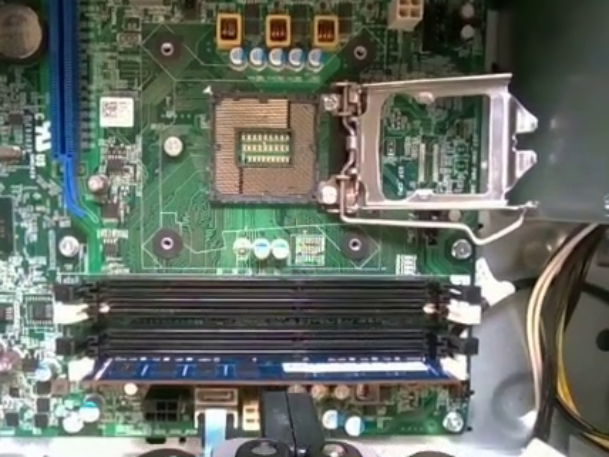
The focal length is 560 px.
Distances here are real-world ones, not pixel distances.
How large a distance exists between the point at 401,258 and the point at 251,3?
11.5 cm

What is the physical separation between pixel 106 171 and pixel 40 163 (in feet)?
0.084

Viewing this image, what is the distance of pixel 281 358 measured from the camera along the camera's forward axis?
219mm

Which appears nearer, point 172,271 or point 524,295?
point 172,271

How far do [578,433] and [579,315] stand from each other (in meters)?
0.049

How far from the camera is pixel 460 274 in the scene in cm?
23.5

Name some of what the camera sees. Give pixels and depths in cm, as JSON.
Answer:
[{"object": "open processor socket", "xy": [263, 143], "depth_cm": 22.1}, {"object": "metal socket bracket", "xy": [431, 143], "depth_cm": 23.1}]

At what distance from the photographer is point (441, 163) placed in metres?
0.231

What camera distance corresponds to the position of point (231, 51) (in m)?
0.218

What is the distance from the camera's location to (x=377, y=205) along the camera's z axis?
219 mm

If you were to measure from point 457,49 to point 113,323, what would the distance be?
0.172 m

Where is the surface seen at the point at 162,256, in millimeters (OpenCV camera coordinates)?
(-56, 11, 219)

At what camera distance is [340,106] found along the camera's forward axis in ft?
0.731

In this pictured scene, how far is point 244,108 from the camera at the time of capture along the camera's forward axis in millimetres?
219

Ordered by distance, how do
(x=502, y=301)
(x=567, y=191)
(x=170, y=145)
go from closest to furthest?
(x=567, y=191) → (x=170, y=145) → (x=502, y=301)

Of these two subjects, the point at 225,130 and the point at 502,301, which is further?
the point at 502,301

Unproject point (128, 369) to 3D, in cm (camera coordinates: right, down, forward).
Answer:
(-6.5, 5.2, 20.1)

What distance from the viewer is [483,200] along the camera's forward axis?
0.689 ft
